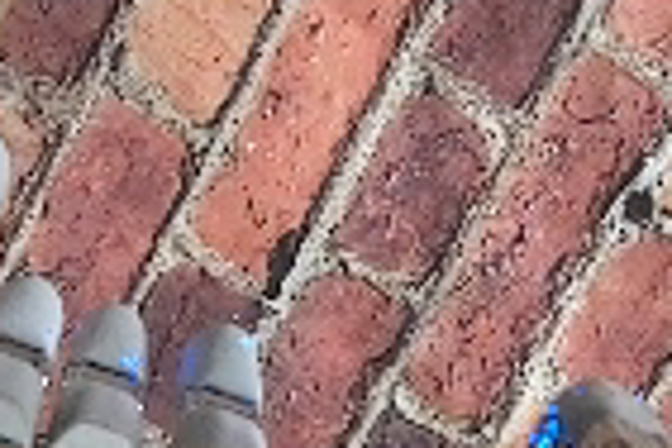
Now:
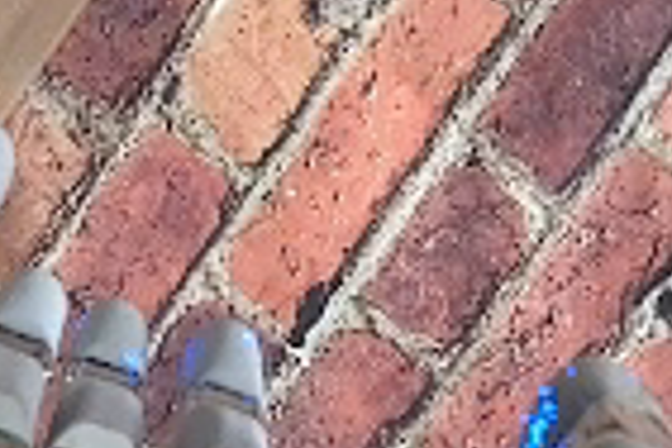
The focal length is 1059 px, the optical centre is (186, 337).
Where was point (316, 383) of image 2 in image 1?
[296, 332]
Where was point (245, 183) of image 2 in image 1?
[203, 142]
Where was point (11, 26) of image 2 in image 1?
out of view
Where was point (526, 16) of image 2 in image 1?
out of view
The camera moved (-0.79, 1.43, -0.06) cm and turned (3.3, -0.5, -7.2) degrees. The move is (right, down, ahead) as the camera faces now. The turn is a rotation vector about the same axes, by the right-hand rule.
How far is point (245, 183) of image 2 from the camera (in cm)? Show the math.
In image 1: (203, 142)
Lens distortion: small, but non-square pixels can throw off triangulation
Depth ≈ 54.7 cm
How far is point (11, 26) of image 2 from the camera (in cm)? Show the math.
In image 1: out of view, so can't triangulate
Depth ≈ 42.1 cm
